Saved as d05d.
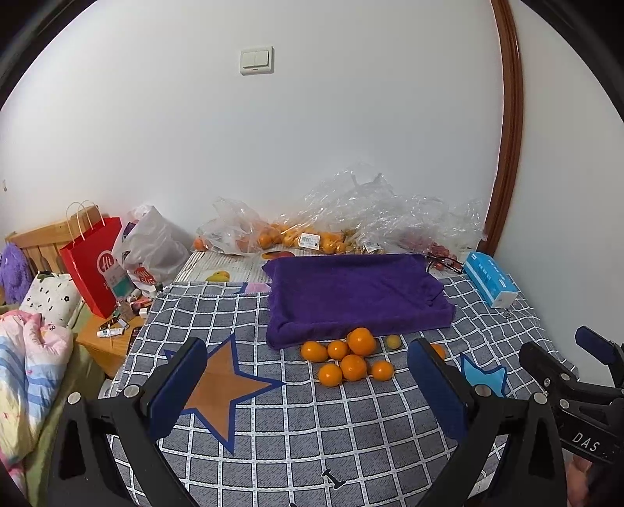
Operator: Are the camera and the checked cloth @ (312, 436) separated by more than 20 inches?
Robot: No
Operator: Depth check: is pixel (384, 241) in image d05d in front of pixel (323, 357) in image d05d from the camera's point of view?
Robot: No
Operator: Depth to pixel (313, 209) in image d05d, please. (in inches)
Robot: 23.9 inches or so.
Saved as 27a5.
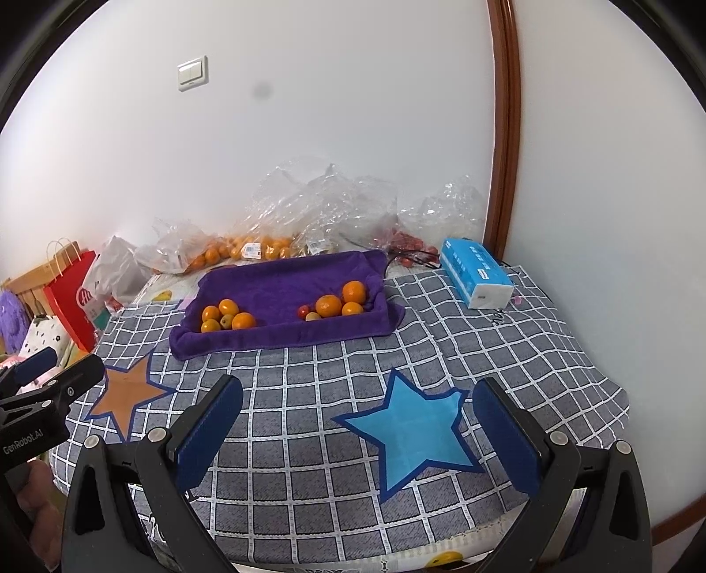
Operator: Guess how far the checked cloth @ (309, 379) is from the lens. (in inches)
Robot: 13.5 inches, roughly.
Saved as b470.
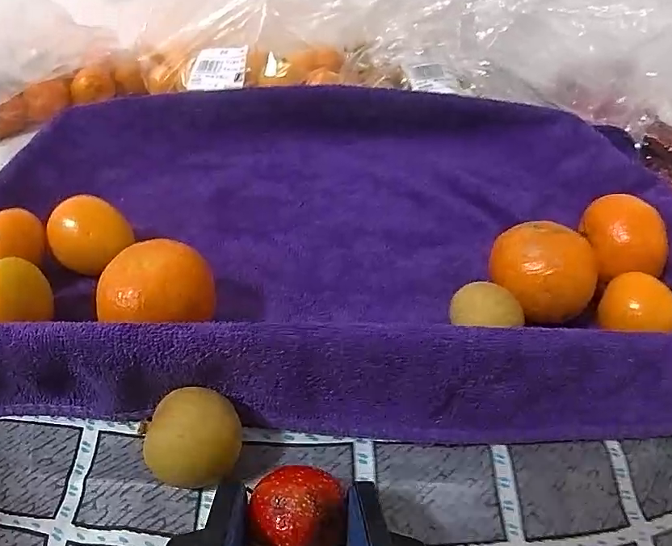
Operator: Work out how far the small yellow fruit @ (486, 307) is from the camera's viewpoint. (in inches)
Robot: Approximately 6.1 inches.
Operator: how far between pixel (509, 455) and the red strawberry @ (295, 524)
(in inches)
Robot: I'd say 2.8 inches.
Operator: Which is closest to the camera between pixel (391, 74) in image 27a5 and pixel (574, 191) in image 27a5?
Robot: Should be pixel (574, 191) in image 27a5.
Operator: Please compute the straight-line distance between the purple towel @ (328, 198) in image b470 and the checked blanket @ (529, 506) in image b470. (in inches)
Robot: 6.5 inches or so.
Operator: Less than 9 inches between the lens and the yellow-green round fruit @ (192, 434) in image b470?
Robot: Yes
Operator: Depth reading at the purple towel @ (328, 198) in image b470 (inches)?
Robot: Roughly 9.4 inches from the viewpoint.
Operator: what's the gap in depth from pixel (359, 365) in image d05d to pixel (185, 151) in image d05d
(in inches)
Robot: It's 9.6 inches farther away.
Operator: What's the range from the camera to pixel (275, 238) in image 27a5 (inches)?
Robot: Around 24.1 inches.
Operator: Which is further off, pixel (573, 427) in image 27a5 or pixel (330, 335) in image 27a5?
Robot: Pixel (330, 335) in image 27a5 sits farther back.
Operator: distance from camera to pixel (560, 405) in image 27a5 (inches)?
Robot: It's about 10.2 inches away.
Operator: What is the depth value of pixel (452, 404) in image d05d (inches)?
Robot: It's roughly 2.5 inches from the lens.
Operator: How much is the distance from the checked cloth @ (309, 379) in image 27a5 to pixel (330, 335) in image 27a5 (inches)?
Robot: That's roughly 3.0 inches.
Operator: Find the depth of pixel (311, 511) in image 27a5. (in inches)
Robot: That's 8.0 inches.
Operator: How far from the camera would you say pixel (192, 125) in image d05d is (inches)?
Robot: Maybe 20.4 inches.
